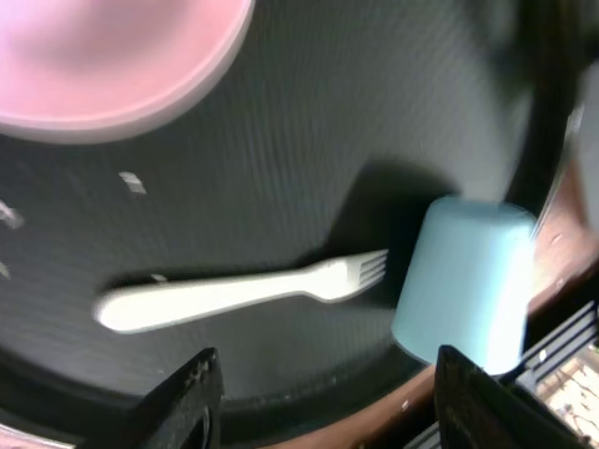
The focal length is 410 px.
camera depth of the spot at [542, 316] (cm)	34
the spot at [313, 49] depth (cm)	19
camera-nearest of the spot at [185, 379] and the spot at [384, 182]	spot at [185, 379]
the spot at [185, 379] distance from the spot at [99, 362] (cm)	17
